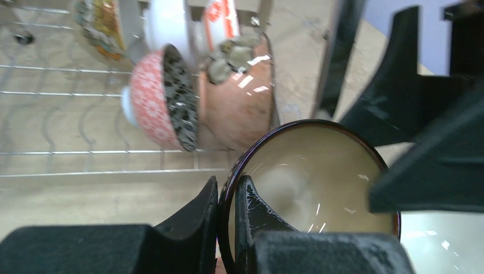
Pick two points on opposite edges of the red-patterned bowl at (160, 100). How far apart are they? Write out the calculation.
Physical span ≈ 9.2 cm
Edges: (146, 54), (172, 148)
Span in the image = √((172 - 146)² + (148 - 54)²) = 98 px
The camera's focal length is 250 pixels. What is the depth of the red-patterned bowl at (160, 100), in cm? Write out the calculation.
Distance = focal length · physical span / span in the image = 250 · 9.2 / 98 = 23.5 cm
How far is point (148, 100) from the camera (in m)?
0.217
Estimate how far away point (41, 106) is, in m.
0.336
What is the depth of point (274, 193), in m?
0.152
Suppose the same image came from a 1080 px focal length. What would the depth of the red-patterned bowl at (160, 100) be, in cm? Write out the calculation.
Distance = focal length · physical span / span in the image = 1080 · 9.2 / 98 = 101.4 cm
